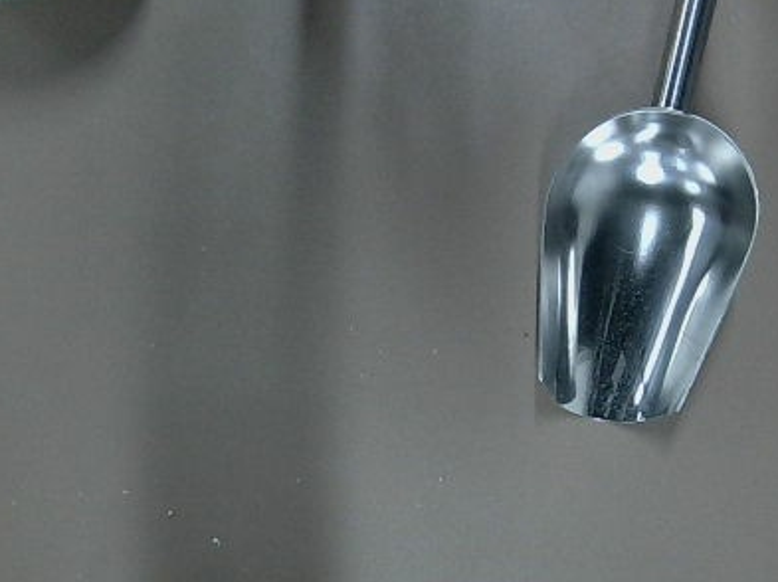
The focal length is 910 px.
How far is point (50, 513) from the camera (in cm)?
45.0
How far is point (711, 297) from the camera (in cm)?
42.8
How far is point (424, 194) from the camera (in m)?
0.457
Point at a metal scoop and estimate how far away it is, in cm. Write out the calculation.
Pixel: (650, 212)
Opposite edges: (588, 134), (758, 200)
Apparent size = √((758 − 588)² + (200 − 134)²) = 182 px
True size ≈ 8.3 cm
Distance from the camera = focal length × true size / apparent size = 910 × 8.3 / 182 = 41.5 cm
